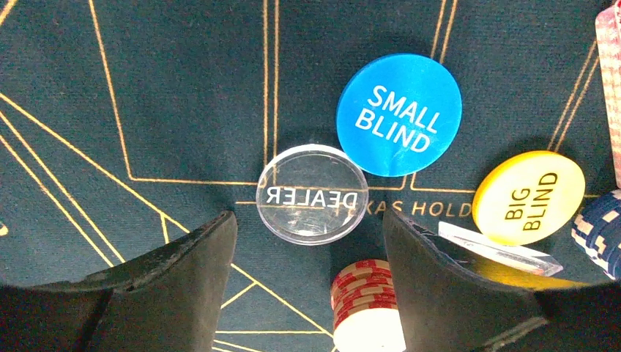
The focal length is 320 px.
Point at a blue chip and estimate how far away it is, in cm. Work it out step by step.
Pixel: (400, 103)
Edge pixels: (352, 160), (445, 68)
Apparent size = √((445 − 352)² + (160 − 68)²) = 131 px
Real size ≈ 4.9 cm
Depth = focal length × real size ÷ apparent size = 320 × 4.9 ÷ 131 = 12.0 cm
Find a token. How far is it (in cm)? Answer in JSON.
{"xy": [529, 194], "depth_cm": 14.5}
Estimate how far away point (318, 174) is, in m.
0.139
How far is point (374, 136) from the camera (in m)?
0.128
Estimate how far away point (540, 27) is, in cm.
11.7
